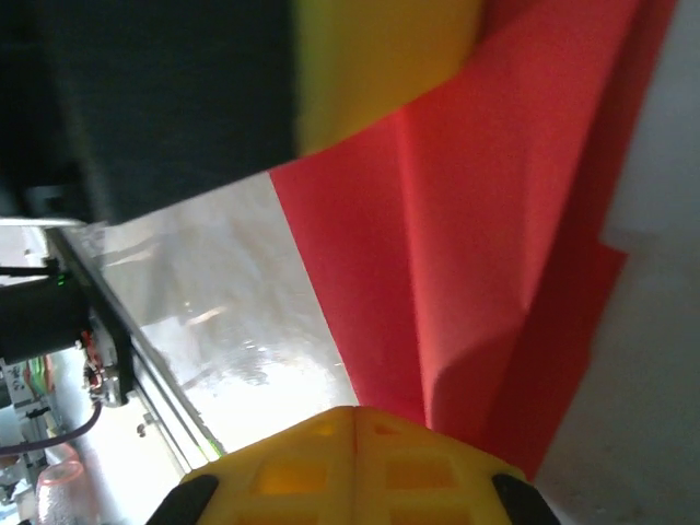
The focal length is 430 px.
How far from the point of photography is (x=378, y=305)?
0.364 feet

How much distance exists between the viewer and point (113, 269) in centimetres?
29.1

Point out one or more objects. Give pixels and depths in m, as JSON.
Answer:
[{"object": "rail", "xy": [151, 370], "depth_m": 0.279}, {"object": "paper", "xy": [491, 218], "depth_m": 0.083}]

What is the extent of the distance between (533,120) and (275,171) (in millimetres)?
79

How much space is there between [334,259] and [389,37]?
68 mm

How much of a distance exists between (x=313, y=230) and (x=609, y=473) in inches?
3.47

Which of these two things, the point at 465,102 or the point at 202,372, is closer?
the point at 465,102

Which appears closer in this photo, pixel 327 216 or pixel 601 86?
pixel 601 86

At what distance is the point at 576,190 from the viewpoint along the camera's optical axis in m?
0.071

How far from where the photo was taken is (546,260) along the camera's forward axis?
0.252ft

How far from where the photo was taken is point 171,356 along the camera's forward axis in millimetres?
241

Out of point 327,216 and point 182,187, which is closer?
point 182,187

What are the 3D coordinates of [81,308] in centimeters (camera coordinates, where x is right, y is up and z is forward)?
(-21.8, -3.4, 34.5)

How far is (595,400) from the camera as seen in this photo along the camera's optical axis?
2.99 inches

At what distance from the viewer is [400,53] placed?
62mm

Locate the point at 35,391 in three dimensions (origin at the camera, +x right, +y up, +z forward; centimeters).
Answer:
(-55.6, -21.9, 75.1)

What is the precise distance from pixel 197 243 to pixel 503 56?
14.5cm

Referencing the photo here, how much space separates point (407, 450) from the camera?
0.072 m
